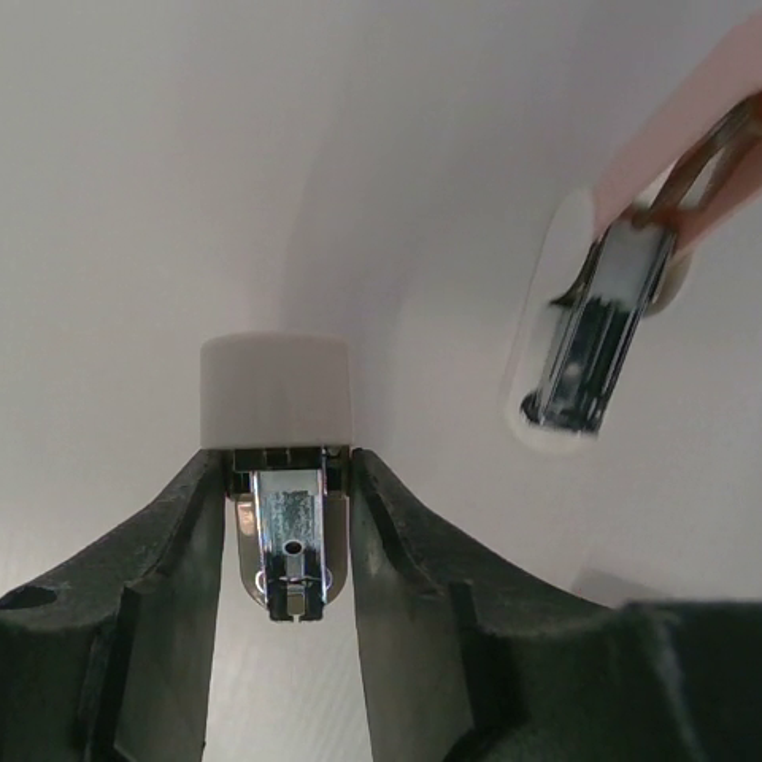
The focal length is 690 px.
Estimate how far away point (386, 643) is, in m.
0.08
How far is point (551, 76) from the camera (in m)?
0.17
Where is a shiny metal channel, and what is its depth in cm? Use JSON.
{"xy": [291, 516], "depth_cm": 14.6}
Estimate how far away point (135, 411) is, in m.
0.19
